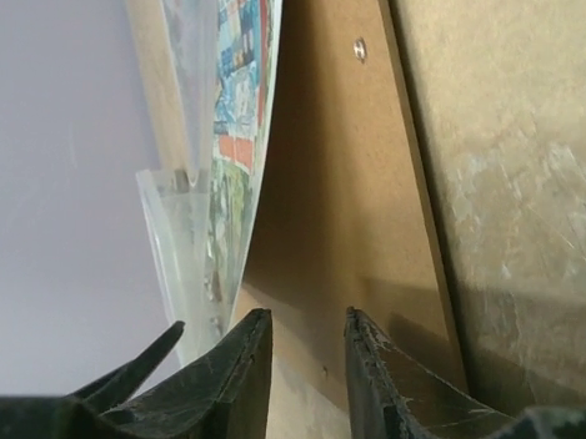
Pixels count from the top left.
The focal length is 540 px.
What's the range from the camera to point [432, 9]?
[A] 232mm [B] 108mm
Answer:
[B]
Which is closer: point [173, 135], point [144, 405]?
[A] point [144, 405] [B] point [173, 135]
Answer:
[A]
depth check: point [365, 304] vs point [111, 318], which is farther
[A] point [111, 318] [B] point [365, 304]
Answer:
[A]
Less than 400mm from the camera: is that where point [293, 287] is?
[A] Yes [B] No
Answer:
[A]
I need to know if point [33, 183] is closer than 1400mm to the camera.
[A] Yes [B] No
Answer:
[A]
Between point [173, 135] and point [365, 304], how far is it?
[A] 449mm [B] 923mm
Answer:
[A]
